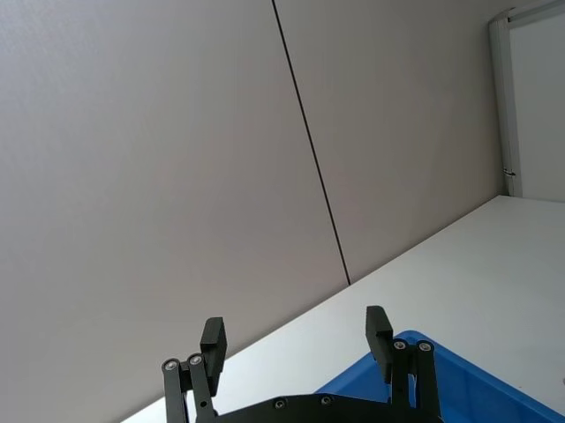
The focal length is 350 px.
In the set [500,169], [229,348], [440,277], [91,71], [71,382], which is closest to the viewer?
[91,71]

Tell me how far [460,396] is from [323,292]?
11.26 inches

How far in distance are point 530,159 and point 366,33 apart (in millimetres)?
412

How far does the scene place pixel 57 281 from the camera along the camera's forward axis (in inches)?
15.90

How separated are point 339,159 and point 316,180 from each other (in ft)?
0.17

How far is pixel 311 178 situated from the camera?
1.793ft

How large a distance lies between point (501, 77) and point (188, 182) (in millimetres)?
614

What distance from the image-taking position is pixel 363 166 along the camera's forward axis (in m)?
0.59

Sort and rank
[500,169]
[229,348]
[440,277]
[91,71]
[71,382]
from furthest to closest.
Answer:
[500,169], [440,277], [229,348], [71,382], [91,71]

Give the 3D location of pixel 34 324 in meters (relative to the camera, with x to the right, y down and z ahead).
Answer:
(-0.286, 0.136, 0.396)

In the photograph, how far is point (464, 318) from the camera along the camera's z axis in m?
0.46

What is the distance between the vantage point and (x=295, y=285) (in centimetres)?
56.2

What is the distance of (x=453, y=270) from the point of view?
0.56 metres

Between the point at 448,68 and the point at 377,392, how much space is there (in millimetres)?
562

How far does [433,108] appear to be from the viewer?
63.3 cm

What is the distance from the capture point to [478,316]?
1.480 ft

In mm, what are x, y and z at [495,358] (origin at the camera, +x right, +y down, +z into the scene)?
(238, 171, 386)

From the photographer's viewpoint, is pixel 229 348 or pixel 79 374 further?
pixel 229 348

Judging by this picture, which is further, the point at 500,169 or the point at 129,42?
the point at 500,169

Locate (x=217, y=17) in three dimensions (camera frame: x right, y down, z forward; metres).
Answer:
(-0.086, -0.245, 0.447)

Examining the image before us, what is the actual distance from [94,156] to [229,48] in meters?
0.22

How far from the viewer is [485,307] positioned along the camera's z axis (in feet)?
1.52

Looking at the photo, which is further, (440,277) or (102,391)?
(440,277)
